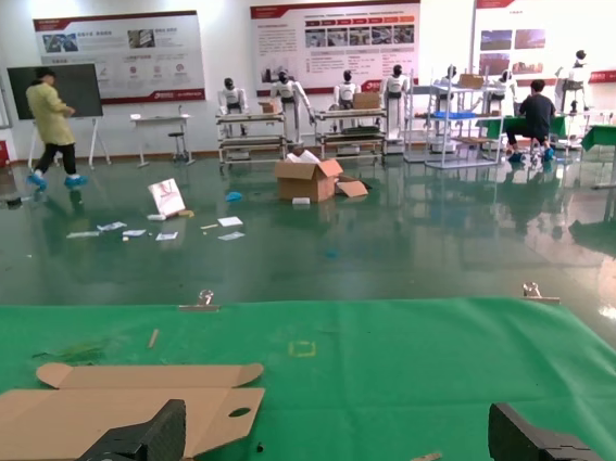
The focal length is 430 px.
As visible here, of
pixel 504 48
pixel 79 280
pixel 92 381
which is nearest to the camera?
pixel 92 381

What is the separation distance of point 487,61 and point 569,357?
22.369 feet

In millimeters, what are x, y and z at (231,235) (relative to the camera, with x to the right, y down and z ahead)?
(-662, 47, 3726)

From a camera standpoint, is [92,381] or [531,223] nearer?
[92,381]

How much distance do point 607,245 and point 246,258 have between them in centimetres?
284.0

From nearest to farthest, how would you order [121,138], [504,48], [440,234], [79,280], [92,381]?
[92,381]
[79,280]
[440,234]
[504,48]
[121,138]

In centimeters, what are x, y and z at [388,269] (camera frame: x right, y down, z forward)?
(57.4, 27.9, 303.9)

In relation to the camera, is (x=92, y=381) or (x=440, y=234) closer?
(x=92, y=381)

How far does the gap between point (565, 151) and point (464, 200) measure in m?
2.736

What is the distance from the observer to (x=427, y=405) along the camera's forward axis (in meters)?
0.499

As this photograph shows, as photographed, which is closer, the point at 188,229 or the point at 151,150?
the point at 188,229

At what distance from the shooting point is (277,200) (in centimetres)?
476.1

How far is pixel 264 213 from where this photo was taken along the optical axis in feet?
14.332

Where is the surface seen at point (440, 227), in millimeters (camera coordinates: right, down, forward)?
(1213, -30, 3888)

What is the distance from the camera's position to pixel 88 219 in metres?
4.196

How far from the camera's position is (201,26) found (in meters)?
6.412

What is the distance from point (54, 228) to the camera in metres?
3.974

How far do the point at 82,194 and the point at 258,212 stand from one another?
241.6 centimetres

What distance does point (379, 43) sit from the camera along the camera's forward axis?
21.479 ft

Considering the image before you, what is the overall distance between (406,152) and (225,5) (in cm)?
356.6

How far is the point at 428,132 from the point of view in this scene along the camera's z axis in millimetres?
6534

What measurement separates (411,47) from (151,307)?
677.3 centimetres

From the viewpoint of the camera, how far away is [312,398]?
0.521m
